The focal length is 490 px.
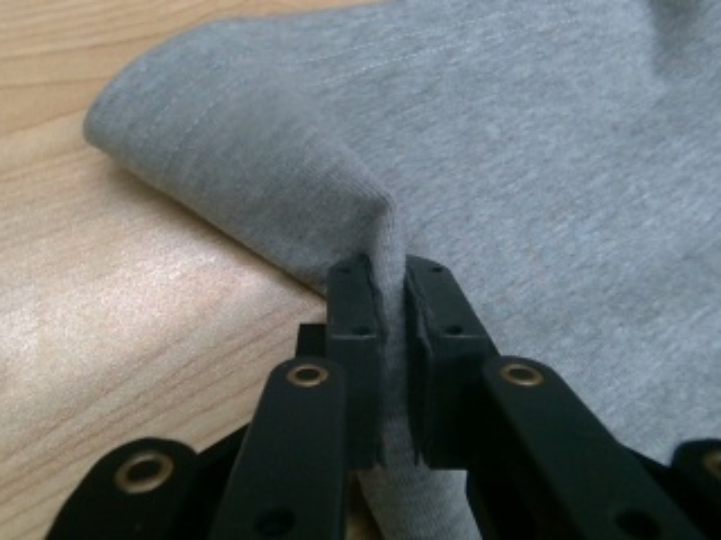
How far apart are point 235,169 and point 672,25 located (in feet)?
0.51

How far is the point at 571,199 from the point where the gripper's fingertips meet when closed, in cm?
5.1

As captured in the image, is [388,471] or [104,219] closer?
[388,471]

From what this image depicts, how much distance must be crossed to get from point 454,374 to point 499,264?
0.120 feet

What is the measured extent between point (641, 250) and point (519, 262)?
0.106 feet

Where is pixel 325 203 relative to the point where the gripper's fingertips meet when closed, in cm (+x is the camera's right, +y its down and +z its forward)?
(-1.0, -2.0, -2.4)

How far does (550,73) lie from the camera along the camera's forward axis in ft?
0.43

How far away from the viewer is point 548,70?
132 mm

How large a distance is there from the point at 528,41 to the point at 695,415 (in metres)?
0.10

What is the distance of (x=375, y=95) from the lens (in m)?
0.11

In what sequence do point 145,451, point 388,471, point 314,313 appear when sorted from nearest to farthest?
point 145,451 → point 388,471 → point 314,313

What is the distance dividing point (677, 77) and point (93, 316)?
17.0cm

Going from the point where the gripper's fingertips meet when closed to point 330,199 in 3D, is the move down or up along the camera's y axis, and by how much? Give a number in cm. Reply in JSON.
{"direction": "up", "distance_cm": 2.1}

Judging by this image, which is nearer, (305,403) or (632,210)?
(305,403)

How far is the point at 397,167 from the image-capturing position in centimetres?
10.4

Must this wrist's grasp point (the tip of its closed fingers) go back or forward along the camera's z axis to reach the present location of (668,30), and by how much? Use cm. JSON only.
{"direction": "forward", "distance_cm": 4.2}

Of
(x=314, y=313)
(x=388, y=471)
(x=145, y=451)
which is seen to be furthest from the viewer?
(x=314, y=313)

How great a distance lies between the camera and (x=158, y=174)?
0.09 metres

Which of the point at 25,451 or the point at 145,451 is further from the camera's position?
the point at 25,451

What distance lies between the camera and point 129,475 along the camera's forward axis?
5.7 cm

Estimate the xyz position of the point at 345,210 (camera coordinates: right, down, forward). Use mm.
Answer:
(-3, -11, 92)

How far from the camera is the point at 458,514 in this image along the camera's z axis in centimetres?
8.2

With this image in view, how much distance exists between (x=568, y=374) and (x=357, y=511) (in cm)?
4.8

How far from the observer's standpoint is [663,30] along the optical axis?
156mm

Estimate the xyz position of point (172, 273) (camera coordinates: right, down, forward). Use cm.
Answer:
(-4.2, 0.1, 10.7)

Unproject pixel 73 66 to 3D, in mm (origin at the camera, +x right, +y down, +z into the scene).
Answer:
(-71, -51, 117)

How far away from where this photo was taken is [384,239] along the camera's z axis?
0.09m
